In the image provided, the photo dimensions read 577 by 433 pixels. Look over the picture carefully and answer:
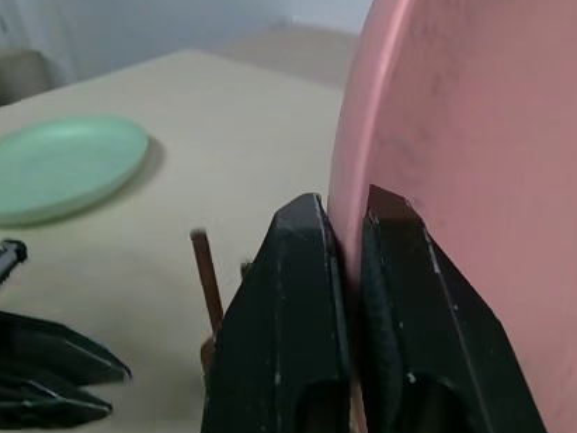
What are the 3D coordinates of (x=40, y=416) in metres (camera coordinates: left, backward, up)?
(0.098, -0.222, -0.078)

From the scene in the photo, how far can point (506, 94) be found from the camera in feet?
0.397

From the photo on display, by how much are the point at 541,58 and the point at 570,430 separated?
10.7 cm

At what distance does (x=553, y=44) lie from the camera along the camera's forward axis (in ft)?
0.416

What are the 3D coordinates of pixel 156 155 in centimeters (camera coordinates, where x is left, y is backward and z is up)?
(13.2, -55.1, 6.1)

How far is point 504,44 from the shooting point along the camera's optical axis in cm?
11.7

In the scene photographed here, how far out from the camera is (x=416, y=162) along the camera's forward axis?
0.110m

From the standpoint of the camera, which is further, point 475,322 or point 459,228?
point 459,228

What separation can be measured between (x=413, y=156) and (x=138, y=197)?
0.406m

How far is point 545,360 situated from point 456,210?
6.7cm

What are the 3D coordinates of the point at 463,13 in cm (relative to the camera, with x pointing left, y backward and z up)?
(-3.4, -10.6, 4.0)

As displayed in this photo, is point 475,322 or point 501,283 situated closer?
point 475,322

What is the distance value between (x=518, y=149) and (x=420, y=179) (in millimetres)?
33

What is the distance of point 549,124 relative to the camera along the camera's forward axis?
0.133m

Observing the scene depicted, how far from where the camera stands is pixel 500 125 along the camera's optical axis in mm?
123

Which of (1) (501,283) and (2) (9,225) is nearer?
(1) (501,283)

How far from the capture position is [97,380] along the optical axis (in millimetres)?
232

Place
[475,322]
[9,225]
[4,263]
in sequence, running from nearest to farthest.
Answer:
[475,322]
[4,263]
[9,225]

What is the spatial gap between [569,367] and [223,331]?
139mm

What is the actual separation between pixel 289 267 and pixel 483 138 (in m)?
0.070

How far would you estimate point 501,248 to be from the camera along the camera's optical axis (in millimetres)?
135

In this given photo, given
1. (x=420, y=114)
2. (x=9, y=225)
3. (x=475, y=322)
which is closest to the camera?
(x=475, y=322)

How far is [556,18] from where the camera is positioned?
0.125m
